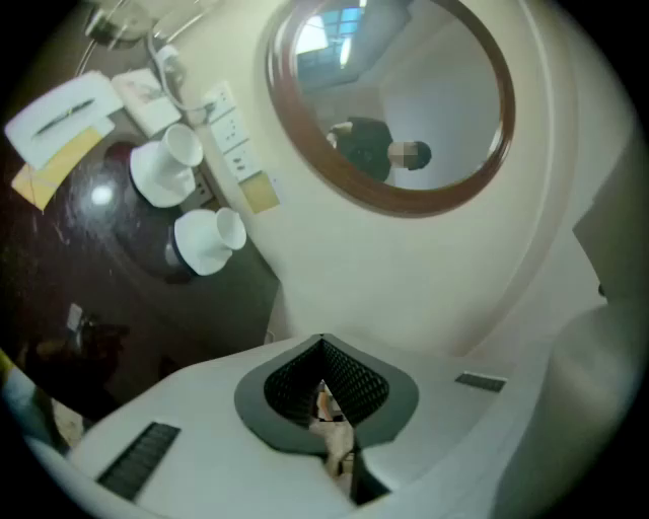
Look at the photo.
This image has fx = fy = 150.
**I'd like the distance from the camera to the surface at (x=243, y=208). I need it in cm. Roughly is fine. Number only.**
44

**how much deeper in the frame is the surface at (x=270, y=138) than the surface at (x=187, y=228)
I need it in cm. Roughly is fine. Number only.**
7

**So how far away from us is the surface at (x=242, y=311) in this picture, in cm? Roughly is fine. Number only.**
37

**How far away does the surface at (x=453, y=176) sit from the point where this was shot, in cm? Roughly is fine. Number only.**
36

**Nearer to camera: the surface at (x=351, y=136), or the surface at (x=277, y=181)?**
surface at (x=351, y=136)

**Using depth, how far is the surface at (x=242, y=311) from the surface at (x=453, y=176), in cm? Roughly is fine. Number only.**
74

